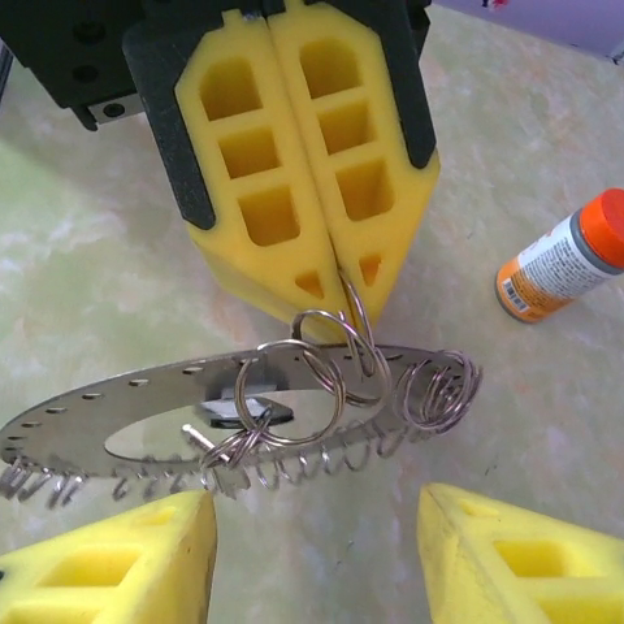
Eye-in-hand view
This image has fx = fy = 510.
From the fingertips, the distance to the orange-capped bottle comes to 30.0 cm.
